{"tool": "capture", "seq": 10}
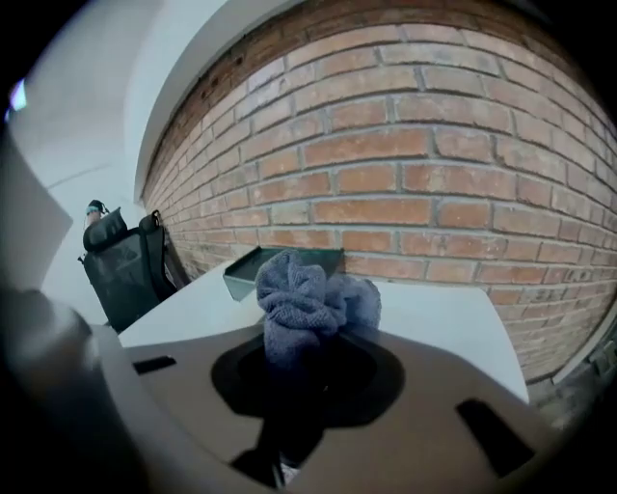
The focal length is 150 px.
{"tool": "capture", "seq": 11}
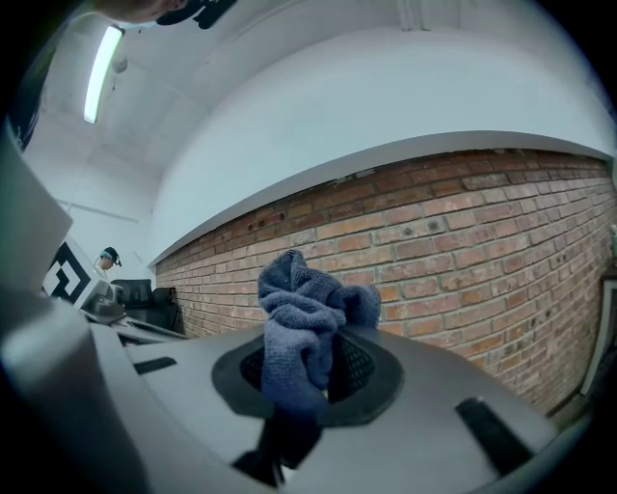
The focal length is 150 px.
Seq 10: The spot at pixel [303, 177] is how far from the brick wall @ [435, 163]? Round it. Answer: Just about 10 inches.
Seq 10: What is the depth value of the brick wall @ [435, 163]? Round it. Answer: Roughly 7 inches.
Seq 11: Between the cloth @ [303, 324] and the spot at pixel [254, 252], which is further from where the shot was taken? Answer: The spot at pixel [254, 252] sits farther back.
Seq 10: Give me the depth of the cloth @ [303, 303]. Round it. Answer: Looks like 3 inches.
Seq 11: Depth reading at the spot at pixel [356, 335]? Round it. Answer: 3 inches or so.
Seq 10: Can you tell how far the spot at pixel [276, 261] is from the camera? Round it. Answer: It's 4 inches away.
